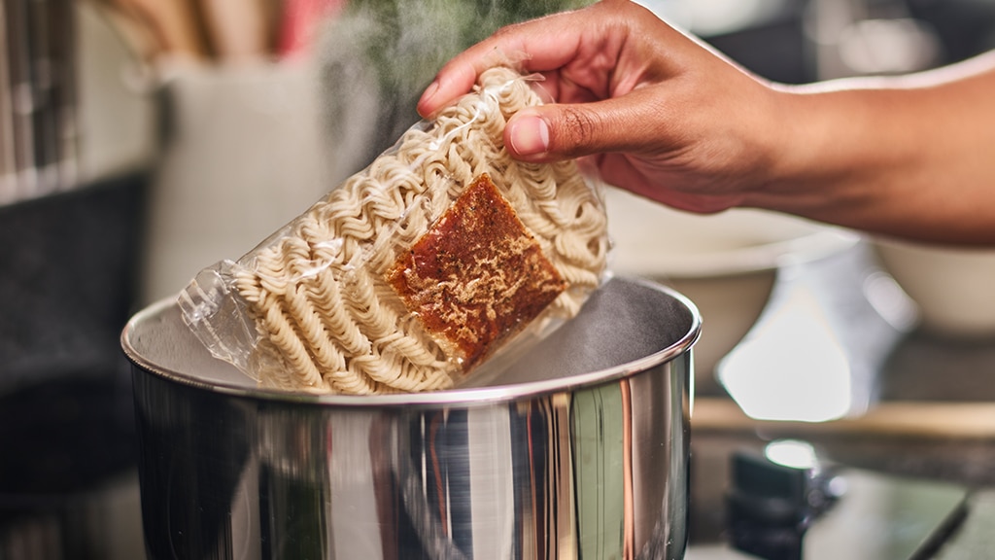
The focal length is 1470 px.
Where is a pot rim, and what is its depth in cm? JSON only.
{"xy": [423, 398], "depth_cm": 43.0}
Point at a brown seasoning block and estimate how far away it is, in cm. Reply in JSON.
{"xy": [475, 273], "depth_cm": 50.2}
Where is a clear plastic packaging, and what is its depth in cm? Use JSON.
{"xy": [412, 262], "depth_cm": 49.3}
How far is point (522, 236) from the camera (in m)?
0.512
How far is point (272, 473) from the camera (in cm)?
44.4
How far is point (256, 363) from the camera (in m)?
0.509
